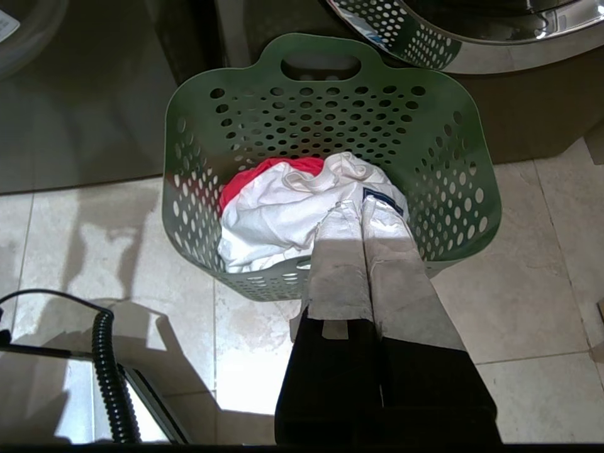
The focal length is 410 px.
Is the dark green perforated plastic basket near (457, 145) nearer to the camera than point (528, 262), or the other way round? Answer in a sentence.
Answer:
The nearer one is the dark green perforated plastic basket near (457, 145).
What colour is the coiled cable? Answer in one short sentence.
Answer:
The coiled cable is black.
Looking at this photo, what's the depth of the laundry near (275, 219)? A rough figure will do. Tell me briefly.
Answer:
Approximately 63cm.
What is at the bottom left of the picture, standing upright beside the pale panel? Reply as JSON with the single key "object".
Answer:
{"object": "coiled cable"}
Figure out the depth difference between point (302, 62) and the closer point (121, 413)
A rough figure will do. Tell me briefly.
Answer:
By about 12cm.
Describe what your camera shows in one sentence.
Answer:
My gripper is reaching into a green perforated basket holding white and red fabric, which sits on a tiled floor in front of what look like laundry machines.
